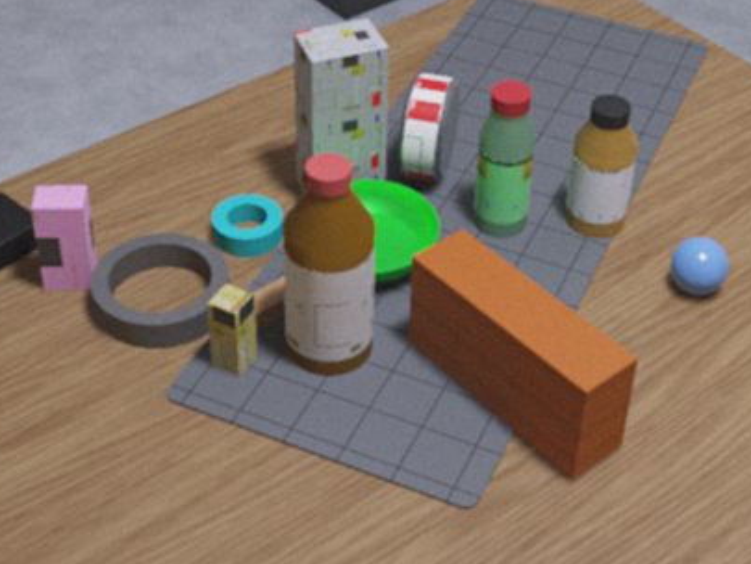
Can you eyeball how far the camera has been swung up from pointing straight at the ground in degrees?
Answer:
48°
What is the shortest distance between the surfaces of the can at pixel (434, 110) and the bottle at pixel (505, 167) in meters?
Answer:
0.033 meters
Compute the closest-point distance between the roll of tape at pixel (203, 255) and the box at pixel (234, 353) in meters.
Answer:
0.022 meters
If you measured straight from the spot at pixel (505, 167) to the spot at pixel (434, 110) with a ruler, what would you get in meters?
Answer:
0.082 meters
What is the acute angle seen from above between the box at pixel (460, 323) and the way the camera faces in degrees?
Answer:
41°
